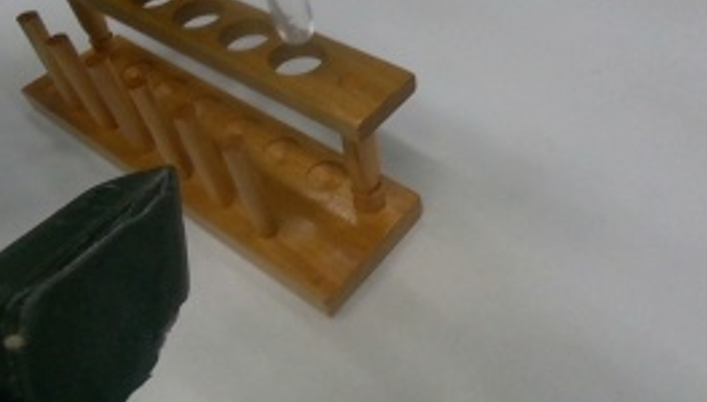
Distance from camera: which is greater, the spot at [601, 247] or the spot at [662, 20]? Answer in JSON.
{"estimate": "spot at [662, 20]"}
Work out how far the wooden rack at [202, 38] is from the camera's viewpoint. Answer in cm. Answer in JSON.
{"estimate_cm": 24.3}
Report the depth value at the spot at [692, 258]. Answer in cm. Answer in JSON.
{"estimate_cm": 24.6}
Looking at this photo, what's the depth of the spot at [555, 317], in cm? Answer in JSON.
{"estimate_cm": 23.7}
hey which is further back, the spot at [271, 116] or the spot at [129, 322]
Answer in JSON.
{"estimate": "spot at [271, 116]"}
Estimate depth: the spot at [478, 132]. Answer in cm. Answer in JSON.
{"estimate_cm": 31.1}
